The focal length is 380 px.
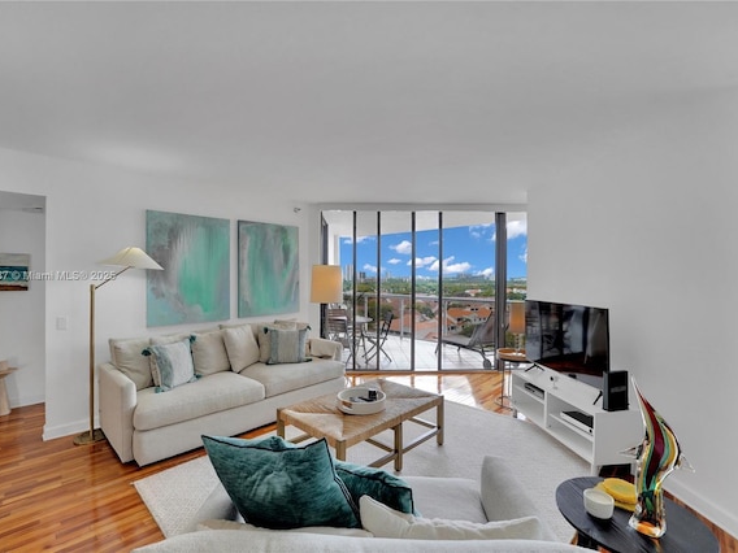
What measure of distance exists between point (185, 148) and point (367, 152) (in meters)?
1.46

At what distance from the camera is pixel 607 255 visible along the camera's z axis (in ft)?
10.3

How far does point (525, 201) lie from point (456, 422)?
318cm

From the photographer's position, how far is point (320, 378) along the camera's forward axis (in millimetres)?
4037

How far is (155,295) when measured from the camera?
381cm

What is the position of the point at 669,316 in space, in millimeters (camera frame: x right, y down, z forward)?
(1979, 262, 2544)

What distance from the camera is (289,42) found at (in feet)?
5.50

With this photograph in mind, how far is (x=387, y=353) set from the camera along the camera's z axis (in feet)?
19.1

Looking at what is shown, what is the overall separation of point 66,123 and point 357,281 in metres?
3.84

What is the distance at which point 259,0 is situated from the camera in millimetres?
1419

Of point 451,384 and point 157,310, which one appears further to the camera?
point 451,384

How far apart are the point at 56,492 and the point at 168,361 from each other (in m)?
1.06

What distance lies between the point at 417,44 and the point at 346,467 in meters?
1.75

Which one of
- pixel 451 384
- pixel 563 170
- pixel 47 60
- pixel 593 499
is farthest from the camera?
pixel 451 384

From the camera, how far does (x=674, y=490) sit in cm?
248

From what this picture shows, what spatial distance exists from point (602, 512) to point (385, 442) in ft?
6.53

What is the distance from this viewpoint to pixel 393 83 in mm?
2047

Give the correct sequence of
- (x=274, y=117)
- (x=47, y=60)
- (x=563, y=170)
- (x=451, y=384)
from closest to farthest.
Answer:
(x=47, y=60)
(x=274, y=117)
(x=563, y=170)
(x=451, y=384)

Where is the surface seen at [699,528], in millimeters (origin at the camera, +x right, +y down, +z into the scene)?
(1217, 932, 1423)

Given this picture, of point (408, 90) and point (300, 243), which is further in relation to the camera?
point (300, 243)

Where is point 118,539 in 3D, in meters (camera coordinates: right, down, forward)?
(-1.34, 1.40, 2.03)

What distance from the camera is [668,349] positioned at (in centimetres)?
255

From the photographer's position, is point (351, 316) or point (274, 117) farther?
point (351, 316)
